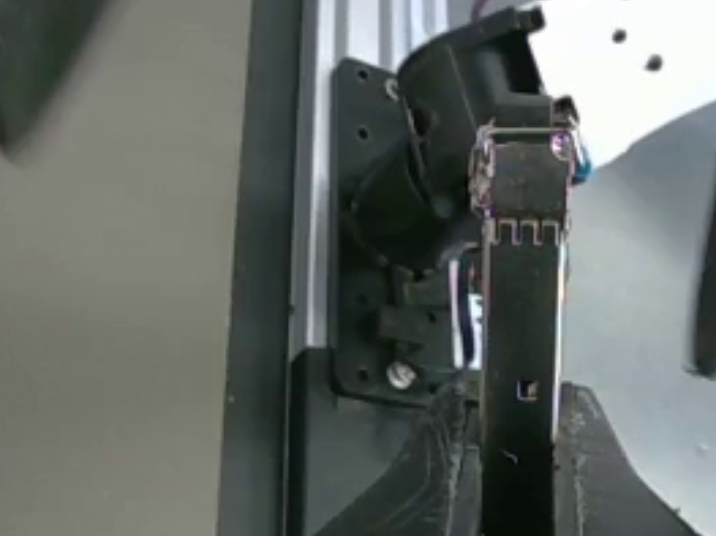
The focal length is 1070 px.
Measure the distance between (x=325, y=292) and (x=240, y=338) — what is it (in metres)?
0.05

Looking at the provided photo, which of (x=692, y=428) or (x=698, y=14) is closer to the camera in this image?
(x=698, y=14)

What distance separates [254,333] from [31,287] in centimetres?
10.4

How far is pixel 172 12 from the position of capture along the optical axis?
0.57m

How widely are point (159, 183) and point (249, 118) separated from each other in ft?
0.23

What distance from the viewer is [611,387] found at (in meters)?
0.62

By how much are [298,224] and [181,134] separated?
72 millimetres

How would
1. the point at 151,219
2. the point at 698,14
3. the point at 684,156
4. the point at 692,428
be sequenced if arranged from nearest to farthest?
the point at 698,14
the point at 151,219
the point at 692,428
the point at 684,156

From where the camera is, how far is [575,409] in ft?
0.42

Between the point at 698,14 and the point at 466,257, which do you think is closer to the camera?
the point at 698,14

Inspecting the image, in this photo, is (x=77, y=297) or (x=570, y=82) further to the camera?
(x=77, y=297)

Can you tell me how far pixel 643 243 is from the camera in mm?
690

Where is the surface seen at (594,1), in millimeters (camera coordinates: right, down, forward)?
(101, -114, 444)

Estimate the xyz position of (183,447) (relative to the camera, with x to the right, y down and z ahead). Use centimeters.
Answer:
(-7.3, 7.7, 47.1)

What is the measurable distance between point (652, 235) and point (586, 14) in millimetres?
286

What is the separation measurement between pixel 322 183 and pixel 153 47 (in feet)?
0.35

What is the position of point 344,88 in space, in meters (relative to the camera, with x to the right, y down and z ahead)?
(-0.006, -0.098, 0.587)

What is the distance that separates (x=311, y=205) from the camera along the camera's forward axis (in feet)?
1.80

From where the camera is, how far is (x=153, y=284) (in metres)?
0.49

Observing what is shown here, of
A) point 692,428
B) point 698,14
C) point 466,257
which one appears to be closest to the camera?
point 698,14

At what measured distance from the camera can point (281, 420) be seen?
50.8cm

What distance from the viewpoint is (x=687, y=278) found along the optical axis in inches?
27.46

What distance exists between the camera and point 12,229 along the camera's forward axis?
47.0 cm
